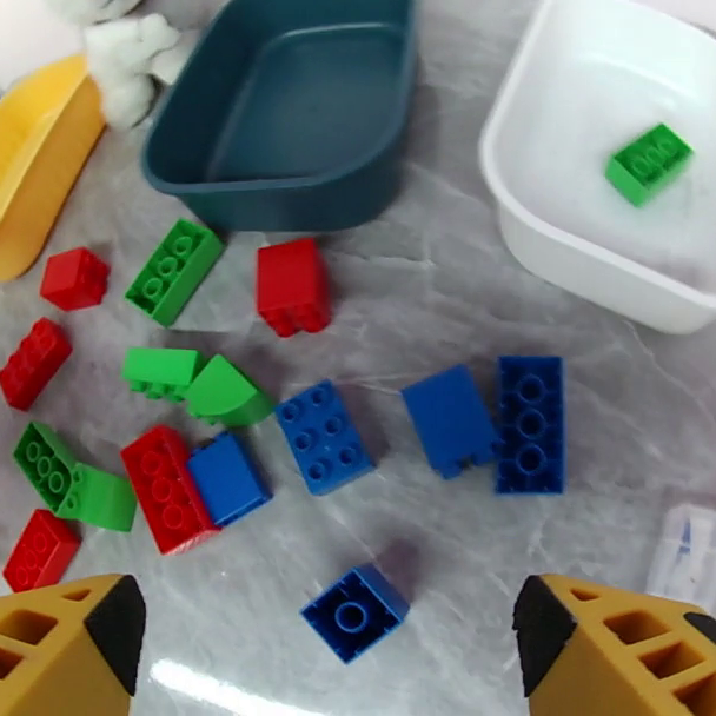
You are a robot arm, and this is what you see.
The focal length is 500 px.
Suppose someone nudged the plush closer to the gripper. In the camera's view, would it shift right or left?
right
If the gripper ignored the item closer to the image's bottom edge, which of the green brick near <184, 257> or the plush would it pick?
the plush
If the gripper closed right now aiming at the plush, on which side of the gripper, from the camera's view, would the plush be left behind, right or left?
left
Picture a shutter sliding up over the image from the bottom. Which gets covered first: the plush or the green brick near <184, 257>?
the green brick
